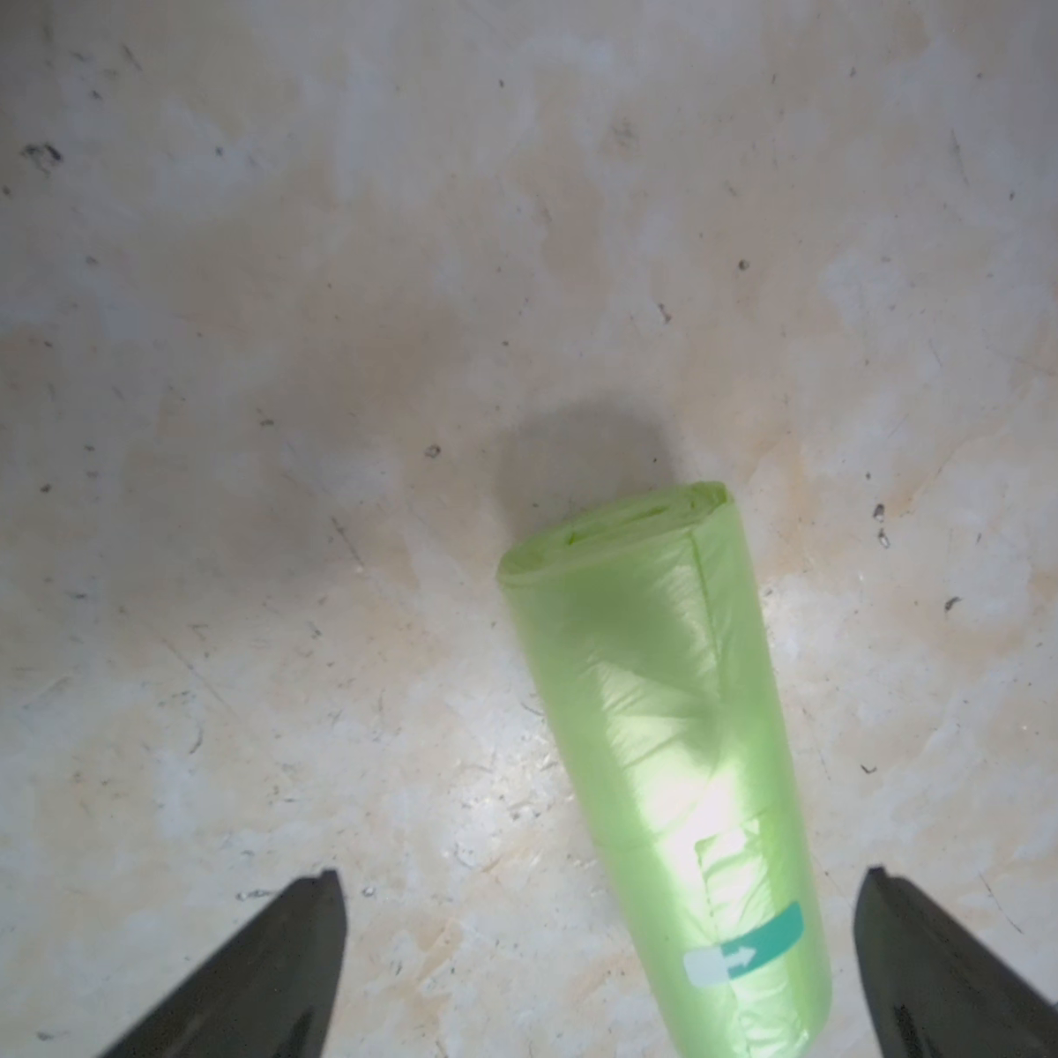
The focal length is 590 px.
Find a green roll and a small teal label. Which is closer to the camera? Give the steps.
Green roll: at (629, 589), depth: about 10.7 cm
Small teal label: at (748, 953), depth: about 12.9 cm
Compare the depths: 10.7 < 12.9
Answer: green roll
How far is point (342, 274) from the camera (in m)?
0.120
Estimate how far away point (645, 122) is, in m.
0.122
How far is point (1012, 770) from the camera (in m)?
0.187
